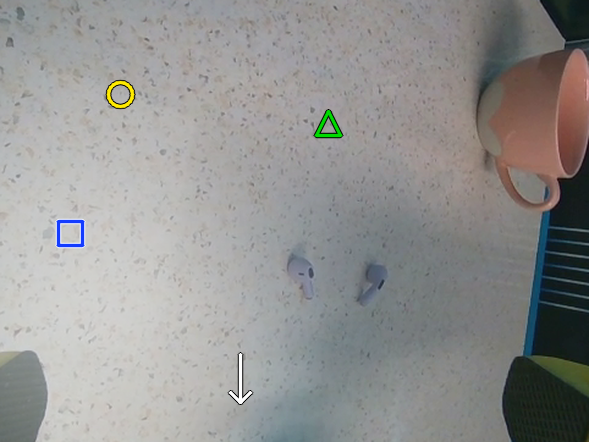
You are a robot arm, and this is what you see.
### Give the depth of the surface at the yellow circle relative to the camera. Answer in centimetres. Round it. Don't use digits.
Twenty centimetres.

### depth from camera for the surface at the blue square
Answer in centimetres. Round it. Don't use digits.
Nineteen centimetres.

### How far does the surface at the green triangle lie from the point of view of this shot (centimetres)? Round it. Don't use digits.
Thirty-one centimetres.

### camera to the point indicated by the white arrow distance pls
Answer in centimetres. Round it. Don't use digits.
Twenty-seven centimetres.

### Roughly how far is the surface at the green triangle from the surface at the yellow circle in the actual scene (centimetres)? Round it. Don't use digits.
Fourteen centimetres.

